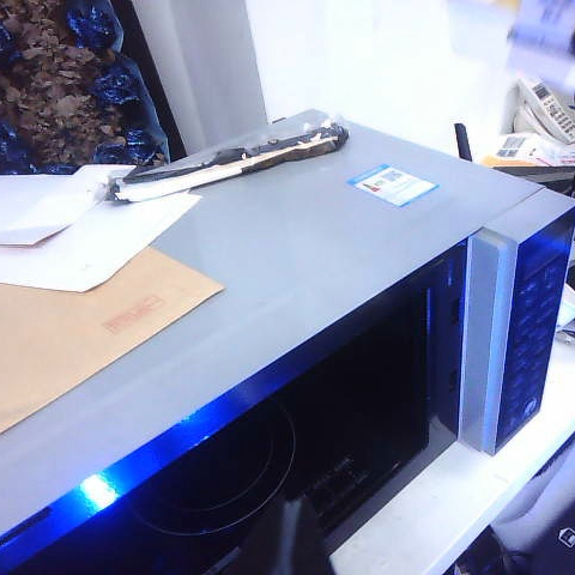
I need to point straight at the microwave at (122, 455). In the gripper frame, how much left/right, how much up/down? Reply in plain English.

To center the microwave at (122, 455) on the tool axis, the gripper moves 9.4 cm to the left and 11.1 cm down.

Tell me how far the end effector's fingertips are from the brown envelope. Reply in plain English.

The distance from the fingertips to the brown envelope is 28.4 cm.

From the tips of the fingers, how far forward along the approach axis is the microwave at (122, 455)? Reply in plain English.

To be level with the microwave at (122, 455), the gripper must still advance 11.8 cm.

